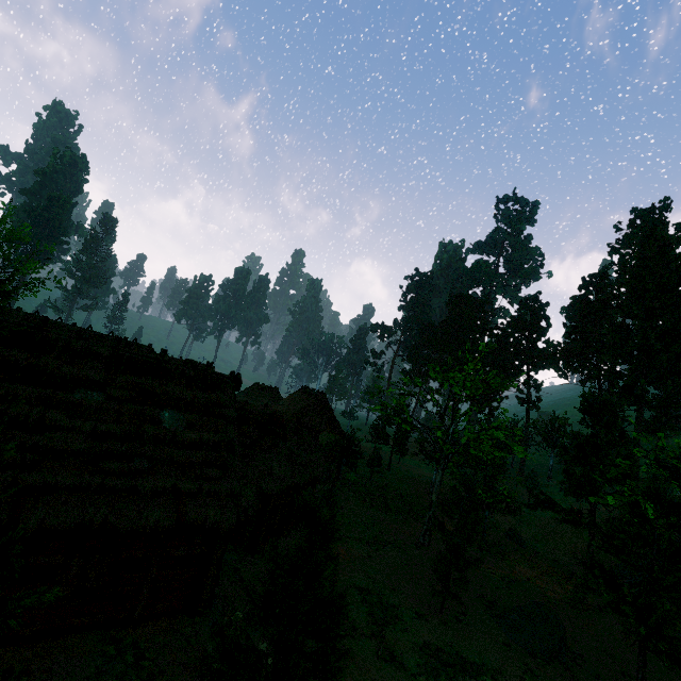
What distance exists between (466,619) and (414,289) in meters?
62.2

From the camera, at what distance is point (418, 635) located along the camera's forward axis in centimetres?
1430

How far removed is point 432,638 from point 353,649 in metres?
4.03

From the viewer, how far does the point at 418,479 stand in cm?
4028

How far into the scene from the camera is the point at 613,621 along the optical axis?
19.1m

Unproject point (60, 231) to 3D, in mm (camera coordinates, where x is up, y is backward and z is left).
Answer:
(23923, -74688, 61500)

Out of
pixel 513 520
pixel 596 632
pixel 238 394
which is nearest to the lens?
pixel 596 632

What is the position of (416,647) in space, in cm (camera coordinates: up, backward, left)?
(-1221, -1354, -303)

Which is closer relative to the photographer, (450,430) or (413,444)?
(450,430)

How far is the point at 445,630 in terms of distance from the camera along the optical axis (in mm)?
15141

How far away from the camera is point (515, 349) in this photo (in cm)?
5622

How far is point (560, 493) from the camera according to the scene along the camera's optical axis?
4125 centimetres

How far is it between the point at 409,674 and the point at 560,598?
1364 cm

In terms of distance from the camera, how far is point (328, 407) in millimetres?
42812

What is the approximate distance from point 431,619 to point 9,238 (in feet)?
150

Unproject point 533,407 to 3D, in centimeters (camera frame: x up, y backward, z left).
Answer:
(-1021, -5225, -2964)

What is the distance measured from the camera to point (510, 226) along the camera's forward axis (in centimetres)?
7788

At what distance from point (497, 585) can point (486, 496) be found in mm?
5632

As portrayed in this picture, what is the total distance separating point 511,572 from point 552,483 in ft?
94.2

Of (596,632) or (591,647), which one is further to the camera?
(596,632)

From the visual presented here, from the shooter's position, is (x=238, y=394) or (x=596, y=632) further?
(x=238, y=394)

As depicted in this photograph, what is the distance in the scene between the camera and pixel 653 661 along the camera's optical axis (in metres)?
16.7

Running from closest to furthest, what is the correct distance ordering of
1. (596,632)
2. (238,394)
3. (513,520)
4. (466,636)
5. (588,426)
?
(466,636), (596,632), (588,426), (513,520), (238,394)
